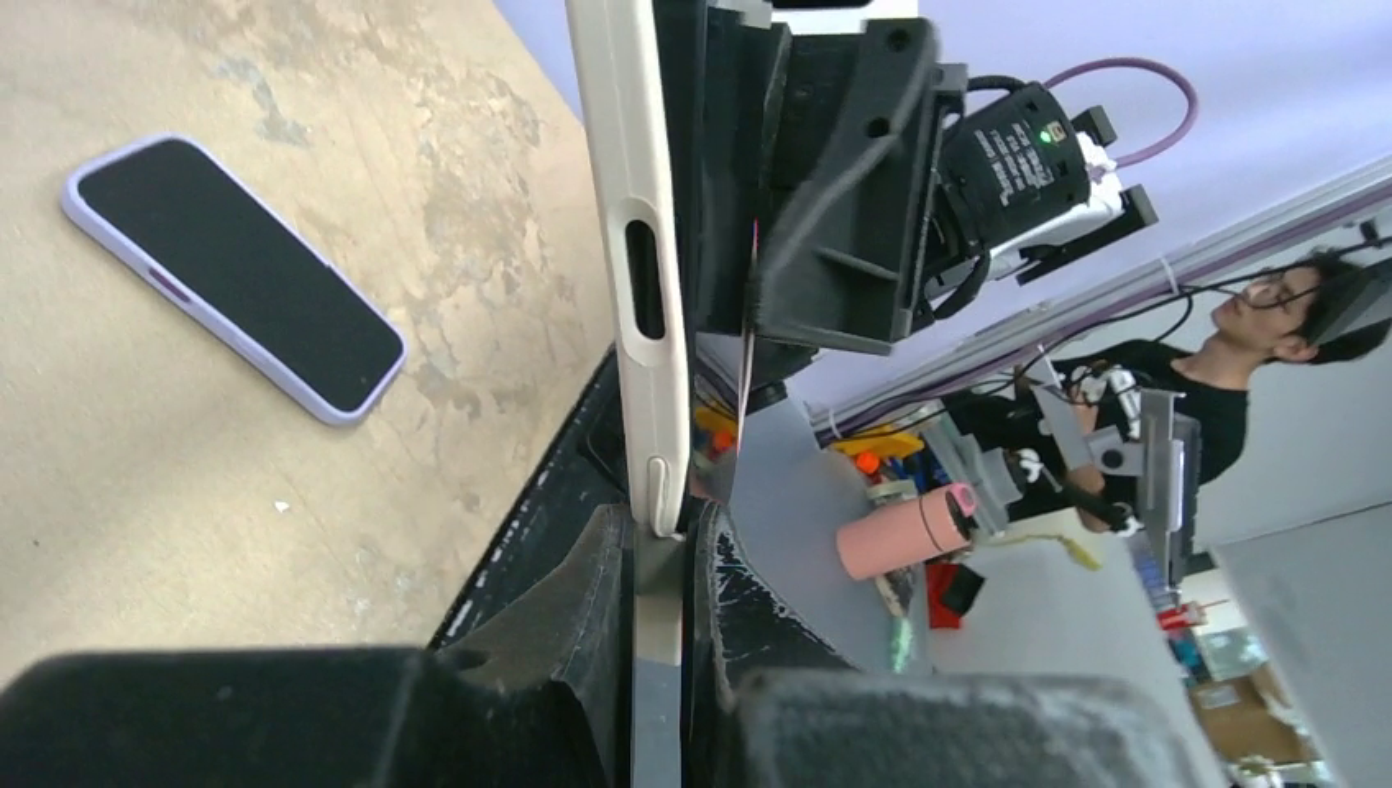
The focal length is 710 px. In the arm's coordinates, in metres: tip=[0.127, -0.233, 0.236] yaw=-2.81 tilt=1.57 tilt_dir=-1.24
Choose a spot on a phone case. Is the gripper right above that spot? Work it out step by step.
Phone case: pixel (141, 263)
Going straight down, the gripper lands at: (178, 735)
Gap right in the image ~ -0.101 m
Gap up in the image ~ 0.166 m
Image right, in the arm's axes = (cos(yaw), sin(yaw)) = (cos(-2.81), sin(-2.81)) = (-0.946, -0.326)
Image up, in the arm's axes = (-sin(yaw), cos(yaw)) = (0.326, -0.946)
Move = gap right * image right + gap up * image up = -0.101 * (-0.946, -0.326) + 0.166 * (0.326, -0.946) = (0.150, -0.124) m
New position = tip + move = (0.127, -0.233) + (0.150, -0.124) = (0.277, -0.357) m
Distance to move = sqrt(0.150**2 + (-0.124)**2) = 0.195 m
Lined up (within 0.02 m)? 0.195 >= 0.02, so no
